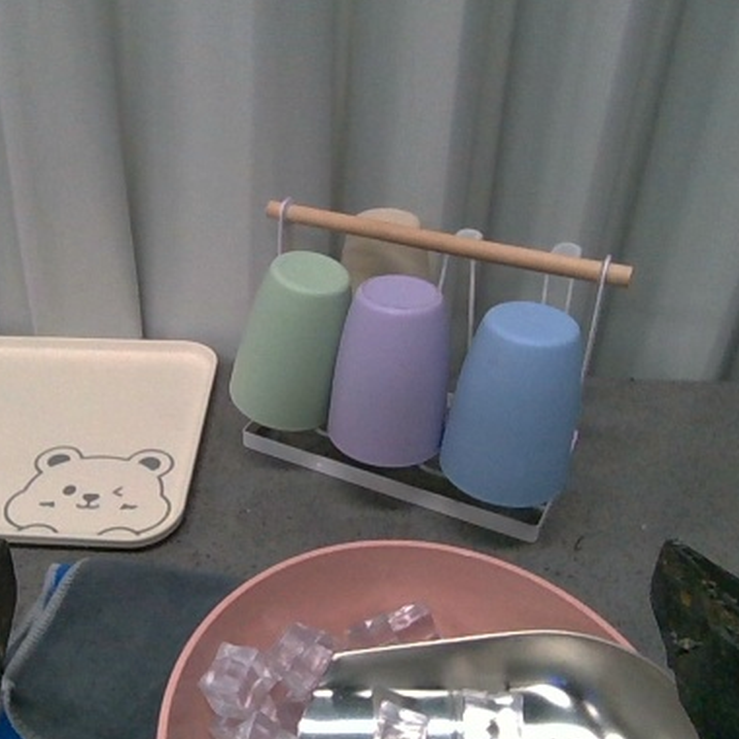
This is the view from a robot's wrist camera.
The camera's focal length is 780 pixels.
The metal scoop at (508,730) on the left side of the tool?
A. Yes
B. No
B
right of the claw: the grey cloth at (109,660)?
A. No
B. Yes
A
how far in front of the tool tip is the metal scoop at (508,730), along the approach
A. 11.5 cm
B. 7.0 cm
A
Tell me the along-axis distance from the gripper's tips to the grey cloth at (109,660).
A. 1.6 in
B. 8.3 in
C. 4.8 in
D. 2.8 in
B
